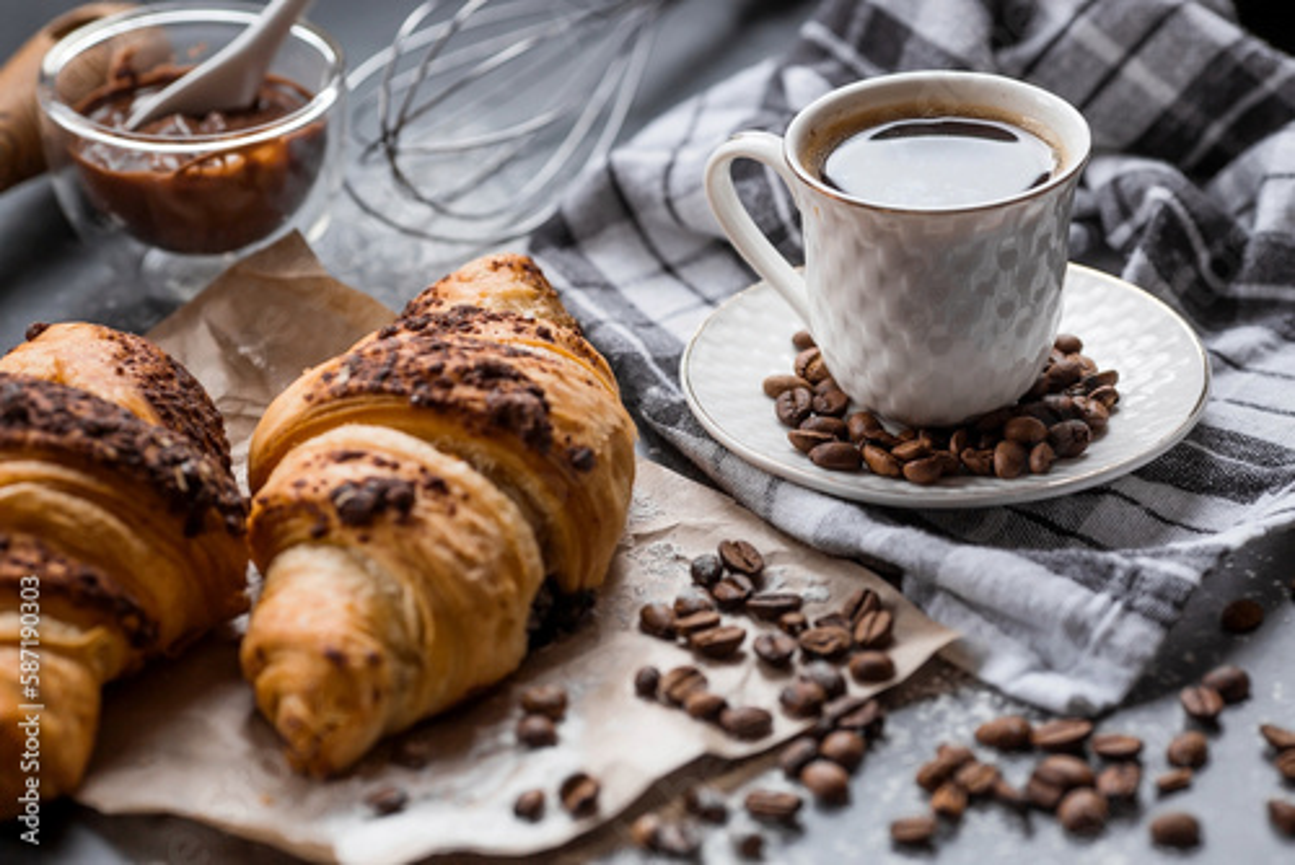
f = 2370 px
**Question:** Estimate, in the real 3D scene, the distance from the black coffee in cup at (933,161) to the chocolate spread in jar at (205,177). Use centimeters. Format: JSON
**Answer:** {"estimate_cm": 22.1}

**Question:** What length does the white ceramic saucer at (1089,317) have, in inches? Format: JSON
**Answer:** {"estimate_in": 5.6}

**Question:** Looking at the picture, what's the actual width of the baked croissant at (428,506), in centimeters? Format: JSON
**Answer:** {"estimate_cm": 8.7}

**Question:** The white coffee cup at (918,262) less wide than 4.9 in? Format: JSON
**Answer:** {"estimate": true}

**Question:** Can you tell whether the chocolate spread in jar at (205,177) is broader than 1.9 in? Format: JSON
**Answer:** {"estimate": true}

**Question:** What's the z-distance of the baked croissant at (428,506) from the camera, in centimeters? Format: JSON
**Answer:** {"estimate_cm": 55.1}

